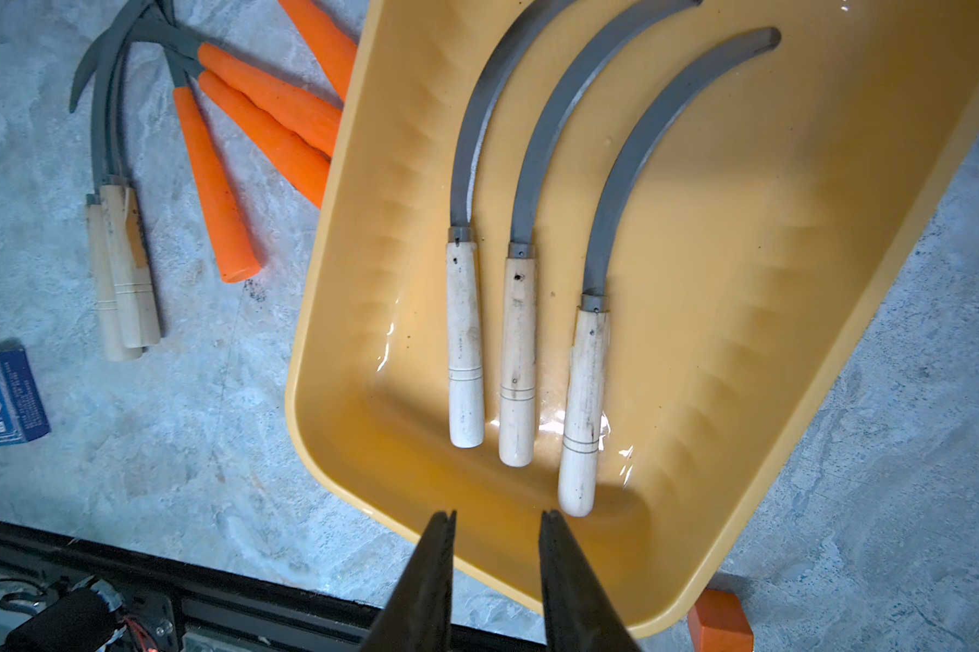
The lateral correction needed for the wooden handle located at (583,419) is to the right.
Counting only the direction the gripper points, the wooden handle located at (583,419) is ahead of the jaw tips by 5 inches.
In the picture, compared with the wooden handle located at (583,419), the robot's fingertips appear lower.
